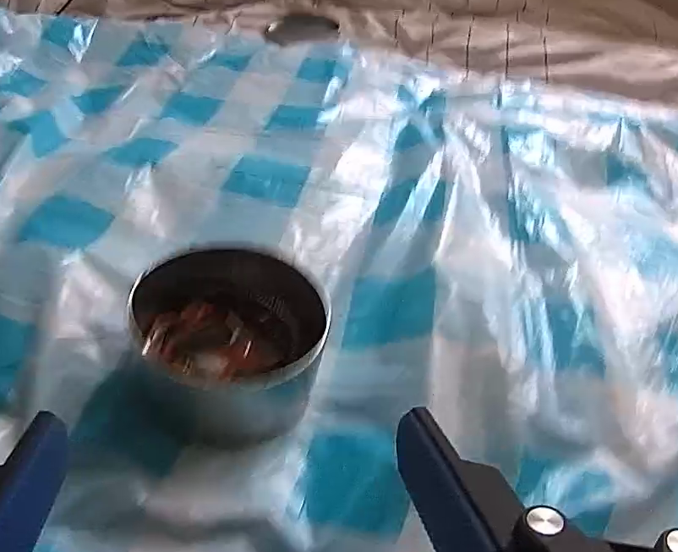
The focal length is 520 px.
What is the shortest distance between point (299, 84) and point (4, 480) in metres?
0.515

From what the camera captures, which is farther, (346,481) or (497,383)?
(497,383)

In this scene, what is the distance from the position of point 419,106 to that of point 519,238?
238 mm

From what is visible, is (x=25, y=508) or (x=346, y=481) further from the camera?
(x=346, y=481)

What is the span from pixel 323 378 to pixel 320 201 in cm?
15.4

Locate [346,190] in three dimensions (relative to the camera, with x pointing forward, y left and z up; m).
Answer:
(0.397, -0.006, 0.065)

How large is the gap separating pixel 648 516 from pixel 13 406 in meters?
0.342

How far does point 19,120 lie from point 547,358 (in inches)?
17.92

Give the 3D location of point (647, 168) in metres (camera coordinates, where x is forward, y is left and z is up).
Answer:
(0.457, -0.321, 0.107)

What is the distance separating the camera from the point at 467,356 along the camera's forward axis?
269mm

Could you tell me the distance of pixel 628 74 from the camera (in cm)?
59.2

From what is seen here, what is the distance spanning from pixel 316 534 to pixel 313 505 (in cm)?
1.4

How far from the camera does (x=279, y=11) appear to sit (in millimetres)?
708

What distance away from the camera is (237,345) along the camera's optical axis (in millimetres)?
265

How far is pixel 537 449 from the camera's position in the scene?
0.234m

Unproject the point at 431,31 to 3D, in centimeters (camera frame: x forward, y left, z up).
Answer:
(67.5, -14.4, 34.1)

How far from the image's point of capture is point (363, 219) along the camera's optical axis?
1.229 ft

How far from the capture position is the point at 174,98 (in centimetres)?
49.5

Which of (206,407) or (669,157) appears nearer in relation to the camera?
(206,407)

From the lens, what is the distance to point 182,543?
195 mm

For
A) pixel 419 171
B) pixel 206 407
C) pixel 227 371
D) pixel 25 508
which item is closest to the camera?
pixel 25 508

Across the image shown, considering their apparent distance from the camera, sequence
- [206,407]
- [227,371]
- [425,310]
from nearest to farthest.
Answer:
[206,407], [227,371], [425,310]

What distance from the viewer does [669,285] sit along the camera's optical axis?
0.338 meters
